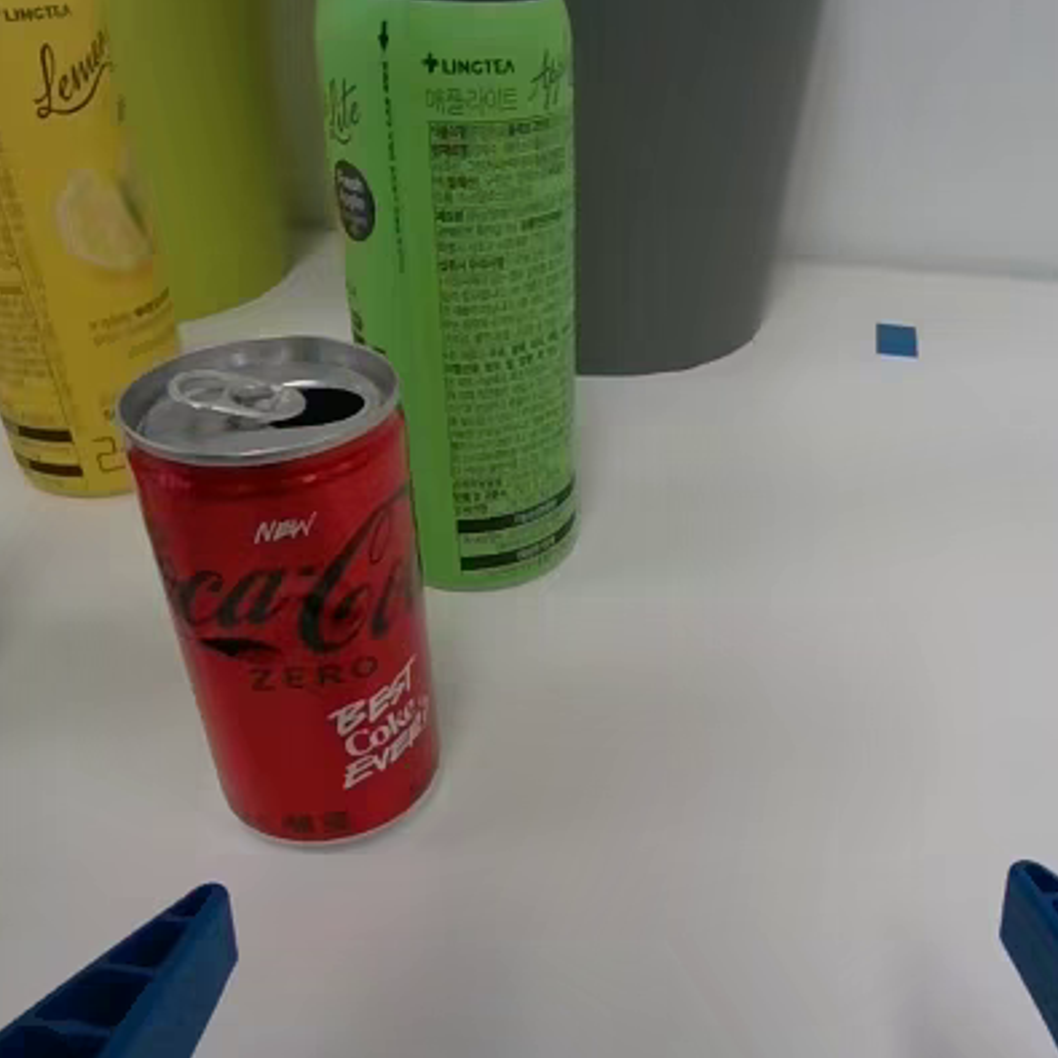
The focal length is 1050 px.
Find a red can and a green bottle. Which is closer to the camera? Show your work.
Red can: at (277, 518), depth ~ 18.9 cm
Green bottle: at (443, 70), depth ~ 23.8 cm
Compare the depths: 18.9 < 23.8
Closer: red can
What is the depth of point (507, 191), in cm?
25.8
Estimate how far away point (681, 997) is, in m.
0.215
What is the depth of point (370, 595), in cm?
20.8
